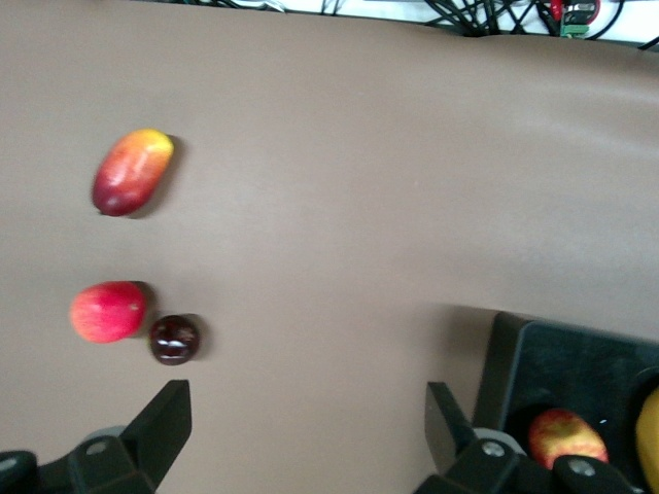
Which way, right or left, is the correct direction to pan the camera to centre the round fruit at (175, 339)?
left
Suppose a light puff of air blows the apple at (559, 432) slightly toward the camera's left. Do the apple and the round fruit at (175, 339) end up further apart or closer together?
closer together
Hooking the apple and towing it rightward across the picture would take it which way, toward the centre or away from the centre?
away from the centre
